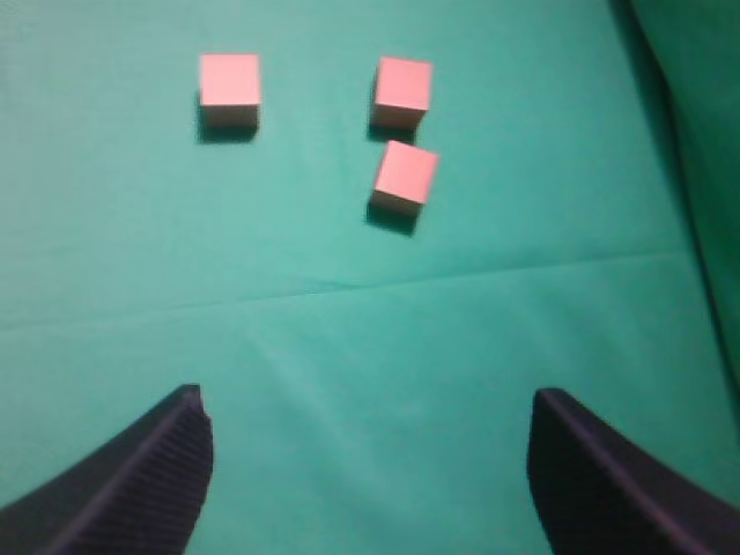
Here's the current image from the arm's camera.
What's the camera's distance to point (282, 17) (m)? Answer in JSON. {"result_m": 0.359}
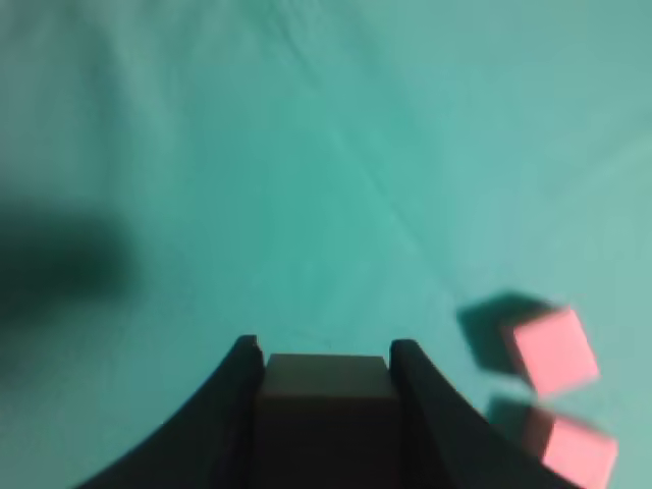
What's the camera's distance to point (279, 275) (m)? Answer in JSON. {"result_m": 0.273}
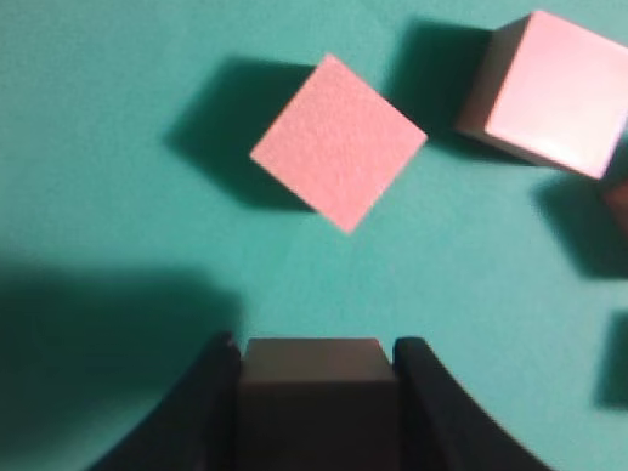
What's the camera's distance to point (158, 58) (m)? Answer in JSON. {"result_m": 0.164}
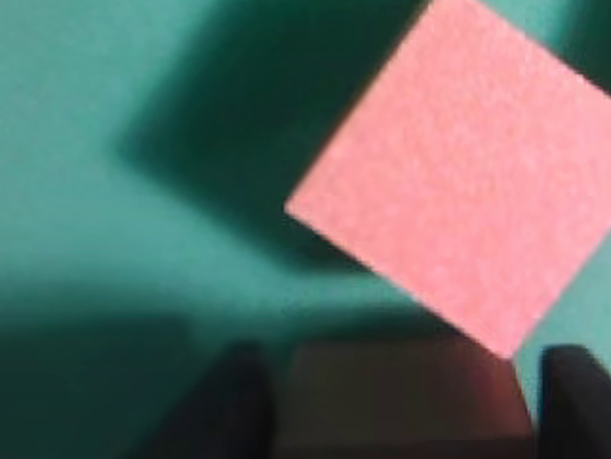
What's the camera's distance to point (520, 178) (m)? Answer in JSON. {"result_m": 0.099}
